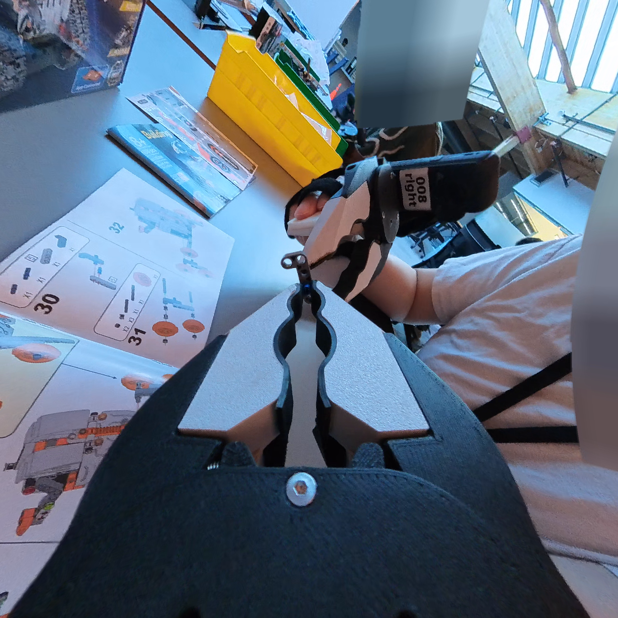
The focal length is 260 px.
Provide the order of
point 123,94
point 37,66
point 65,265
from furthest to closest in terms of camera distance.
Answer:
point 123,94
point 37,66
point 65,265

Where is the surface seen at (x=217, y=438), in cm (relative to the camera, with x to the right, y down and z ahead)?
(-2.3, 3.2, 6.4)

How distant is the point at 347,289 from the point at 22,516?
20.5 cm

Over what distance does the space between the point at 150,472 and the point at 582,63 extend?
8.120 meters

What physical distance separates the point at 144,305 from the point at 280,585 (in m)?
0.199

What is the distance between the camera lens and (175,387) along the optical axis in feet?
0.249

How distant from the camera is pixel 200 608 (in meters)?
0.038

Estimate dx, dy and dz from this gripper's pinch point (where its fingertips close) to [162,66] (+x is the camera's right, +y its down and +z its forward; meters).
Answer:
(-0.243, -0.390, 0.279)

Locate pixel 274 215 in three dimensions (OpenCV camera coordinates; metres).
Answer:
(-0.057, -0.155, 0.428)

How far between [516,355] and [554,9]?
25.555 feet

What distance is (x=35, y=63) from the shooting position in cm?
19.9

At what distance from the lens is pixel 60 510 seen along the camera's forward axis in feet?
0.383

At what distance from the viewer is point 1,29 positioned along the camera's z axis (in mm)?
164

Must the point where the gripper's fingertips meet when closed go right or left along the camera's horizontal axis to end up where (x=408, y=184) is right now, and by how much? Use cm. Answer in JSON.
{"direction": "right", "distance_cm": 9.5}

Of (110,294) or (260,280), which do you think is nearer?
(110,294)

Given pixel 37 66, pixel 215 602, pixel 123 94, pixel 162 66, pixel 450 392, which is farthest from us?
pixel 162 66

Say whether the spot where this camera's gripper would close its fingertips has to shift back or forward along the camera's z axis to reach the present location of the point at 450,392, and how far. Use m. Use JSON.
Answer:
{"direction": "back", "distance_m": 0.079}

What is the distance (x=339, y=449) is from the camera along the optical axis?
0.801 feet

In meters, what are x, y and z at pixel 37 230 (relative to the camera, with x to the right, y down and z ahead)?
(-0.185, -0.053, 0.176)

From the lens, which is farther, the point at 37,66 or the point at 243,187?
the point at 243,187

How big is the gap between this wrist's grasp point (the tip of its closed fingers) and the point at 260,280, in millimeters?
172

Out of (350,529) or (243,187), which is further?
(243,187)

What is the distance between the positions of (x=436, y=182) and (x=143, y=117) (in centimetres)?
35.5

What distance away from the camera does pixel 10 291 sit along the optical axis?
0.481 ft

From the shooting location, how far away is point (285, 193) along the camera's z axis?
0.506 meters

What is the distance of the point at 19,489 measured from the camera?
4.38 inches

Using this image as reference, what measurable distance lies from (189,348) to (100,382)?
0.207 ft
